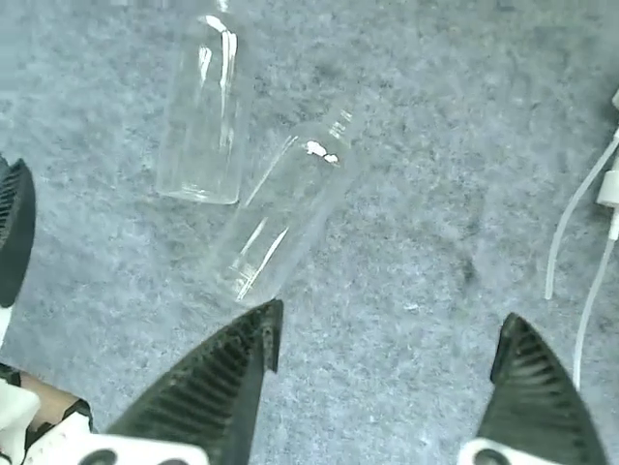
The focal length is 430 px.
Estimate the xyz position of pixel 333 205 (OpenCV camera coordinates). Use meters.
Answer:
(0.007, -0.015, 0.243)

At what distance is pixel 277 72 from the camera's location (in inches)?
9.35

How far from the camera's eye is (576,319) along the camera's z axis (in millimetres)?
241

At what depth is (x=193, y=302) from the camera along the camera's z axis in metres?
0.253

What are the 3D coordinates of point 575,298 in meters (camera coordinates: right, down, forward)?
(0.140, 0.036, 0.240)

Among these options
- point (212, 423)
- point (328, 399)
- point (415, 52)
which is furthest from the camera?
point (328, 399)

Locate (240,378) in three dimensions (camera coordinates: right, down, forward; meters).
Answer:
(-0.018, 0.032, 0.096)

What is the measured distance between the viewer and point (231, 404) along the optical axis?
0.089 meters

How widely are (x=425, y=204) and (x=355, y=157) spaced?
46 mm

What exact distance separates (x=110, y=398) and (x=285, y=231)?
147 mm

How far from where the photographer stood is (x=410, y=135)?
0.237 m

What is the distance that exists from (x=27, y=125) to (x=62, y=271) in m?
0.086

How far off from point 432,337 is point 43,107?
25.6 cm

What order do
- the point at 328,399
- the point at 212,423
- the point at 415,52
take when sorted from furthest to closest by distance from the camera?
the point at 328,399 → the point at 415,52 → the point at 212,423

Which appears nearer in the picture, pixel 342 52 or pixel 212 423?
pixel 212 423

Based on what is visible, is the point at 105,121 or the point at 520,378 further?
the point at 105,121

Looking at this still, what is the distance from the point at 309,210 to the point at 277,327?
136 mm

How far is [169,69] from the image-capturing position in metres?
0.241

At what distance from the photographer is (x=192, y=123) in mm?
243

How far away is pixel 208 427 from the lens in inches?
3.26

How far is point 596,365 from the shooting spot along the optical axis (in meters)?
0.243

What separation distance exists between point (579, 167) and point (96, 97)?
0.876 feet

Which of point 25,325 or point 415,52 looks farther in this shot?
point 25,325
